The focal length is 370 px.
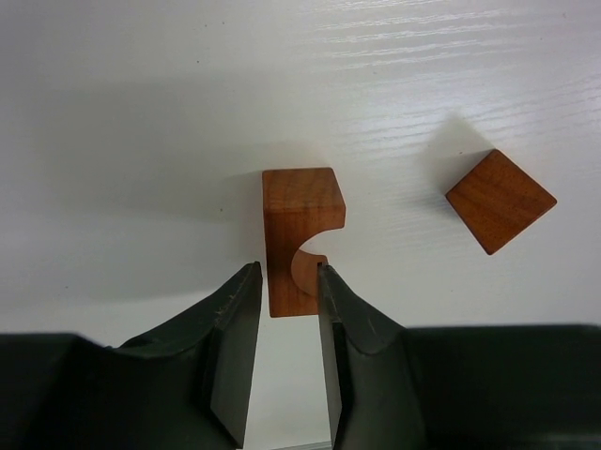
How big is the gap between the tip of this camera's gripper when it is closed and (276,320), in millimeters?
71

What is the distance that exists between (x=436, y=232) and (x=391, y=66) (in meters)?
0.086

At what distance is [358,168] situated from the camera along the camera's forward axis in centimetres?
15.5

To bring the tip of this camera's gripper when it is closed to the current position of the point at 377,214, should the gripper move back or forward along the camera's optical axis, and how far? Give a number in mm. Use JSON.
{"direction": "forward", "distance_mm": 21}

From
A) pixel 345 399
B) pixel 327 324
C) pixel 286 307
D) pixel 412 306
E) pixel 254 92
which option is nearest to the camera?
pixel 345 399

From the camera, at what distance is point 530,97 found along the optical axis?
0.470 ft

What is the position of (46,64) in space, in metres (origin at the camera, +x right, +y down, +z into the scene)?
(-0.084, -0.052, 0.118)

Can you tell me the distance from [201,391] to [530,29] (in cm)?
15.2

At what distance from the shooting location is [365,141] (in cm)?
14.7

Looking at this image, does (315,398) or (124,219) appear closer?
(124,219)

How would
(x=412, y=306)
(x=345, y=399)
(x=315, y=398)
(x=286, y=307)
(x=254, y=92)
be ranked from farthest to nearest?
(x=315, y=398) → (x=412, y=306) → (x=286, y=307) → (x=254, y=92) → (x=345, y=399)

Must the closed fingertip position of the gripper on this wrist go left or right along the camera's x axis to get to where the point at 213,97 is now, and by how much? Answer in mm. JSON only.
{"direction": "left", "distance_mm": 25}

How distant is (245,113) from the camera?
0.135m

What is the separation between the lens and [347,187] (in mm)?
160

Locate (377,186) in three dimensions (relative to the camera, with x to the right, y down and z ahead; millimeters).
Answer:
(32, -17, 161)

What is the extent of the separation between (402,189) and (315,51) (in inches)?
2.80

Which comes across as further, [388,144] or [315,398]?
[315,398]

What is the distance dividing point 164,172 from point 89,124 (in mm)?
30

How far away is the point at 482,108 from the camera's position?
14.4 cm

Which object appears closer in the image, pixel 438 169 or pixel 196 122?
pixel 196 122

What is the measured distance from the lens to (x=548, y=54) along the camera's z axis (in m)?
0.134

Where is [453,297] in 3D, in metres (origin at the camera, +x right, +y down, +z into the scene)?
(0.087, 0.042, 0.215)

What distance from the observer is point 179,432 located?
6.4cm

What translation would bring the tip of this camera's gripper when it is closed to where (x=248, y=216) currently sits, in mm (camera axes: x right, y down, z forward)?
(-18, -23, 14)

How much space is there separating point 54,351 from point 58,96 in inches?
4.84

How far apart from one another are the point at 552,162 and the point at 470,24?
0.078m

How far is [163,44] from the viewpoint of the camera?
118mm
